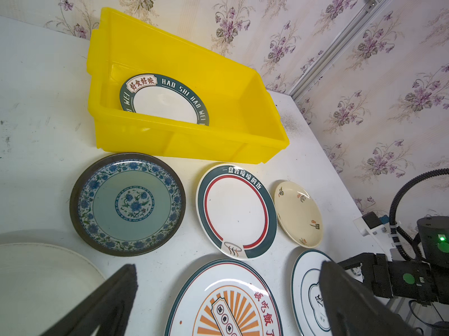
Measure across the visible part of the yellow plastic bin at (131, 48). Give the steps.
Real size ≈ 24.6 cm
Opposite edges: (183, 157), (193, 43)
Size in pixels = √((193 - 183)² + (157 - 43)²) = 114 px
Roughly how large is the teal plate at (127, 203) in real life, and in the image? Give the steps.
Real size ≈ 14.4 cm
Opposite edges: (127, 153), (127, 256)
Size in pixels = 256 - 153 = 103 px
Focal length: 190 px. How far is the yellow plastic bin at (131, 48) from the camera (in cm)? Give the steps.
Depth = focal length · real size / size in pixels = 190 · 24.6 / 114 = 41.0 cm
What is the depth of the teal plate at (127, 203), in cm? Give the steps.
Depth = focal length · real size / size in pixels = 190 · 14.4 / 103 = 26.6 cm
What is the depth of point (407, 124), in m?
0.594
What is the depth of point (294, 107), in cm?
78.4
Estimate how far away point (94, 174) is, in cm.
27.1
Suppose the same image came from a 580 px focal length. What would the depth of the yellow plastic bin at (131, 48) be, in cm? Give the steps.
Depth = focal length · real size / size in pixels = 580 · 24.6 / 114 = 125.2 cm
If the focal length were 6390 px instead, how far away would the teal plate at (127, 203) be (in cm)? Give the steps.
Depth = focal length · real size / size in pixels = 6390 · 14.4 / 103 = 893.4 cm
